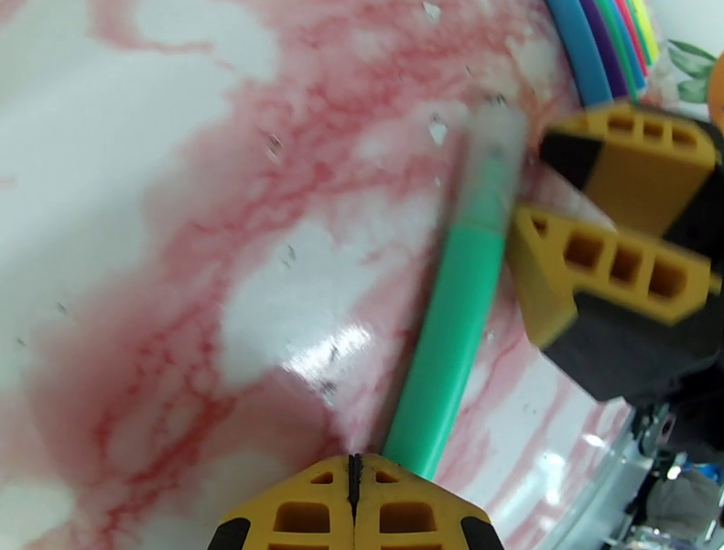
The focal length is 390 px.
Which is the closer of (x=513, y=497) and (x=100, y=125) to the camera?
(x=100, y=125)

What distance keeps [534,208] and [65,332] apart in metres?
0.111

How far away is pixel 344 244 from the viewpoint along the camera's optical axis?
0.083m

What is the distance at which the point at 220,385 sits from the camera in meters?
0.072

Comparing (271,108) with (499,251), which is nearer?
(271,108)

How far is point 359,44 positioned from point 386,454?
0.332 ft

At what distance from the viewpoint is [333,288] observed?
0.273 feet

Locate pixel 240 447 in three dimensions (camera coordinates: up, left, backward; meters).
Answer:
(-0.038, 0.026, -0.075)

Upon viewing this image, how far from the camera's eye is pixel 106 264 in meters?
0.057

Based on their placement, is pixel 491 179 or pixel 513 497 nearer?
pixel 491 179

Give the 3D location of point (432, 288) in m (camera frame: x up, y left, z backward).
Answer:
(-0.003, -0.018, -0.099)

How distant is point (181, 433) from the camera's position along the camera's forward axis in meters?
0.068

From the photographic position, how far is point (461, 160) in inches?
3.94

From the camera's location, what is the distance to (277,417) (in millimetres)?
80

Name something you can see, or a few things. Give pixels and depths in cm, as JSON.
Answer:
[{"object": "thin green plastic marker", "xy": [455, 318], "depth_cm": 9.2}]

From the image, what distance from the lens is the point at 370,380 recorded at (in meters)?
0.093

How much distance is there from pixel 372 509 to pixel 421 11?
119 mm
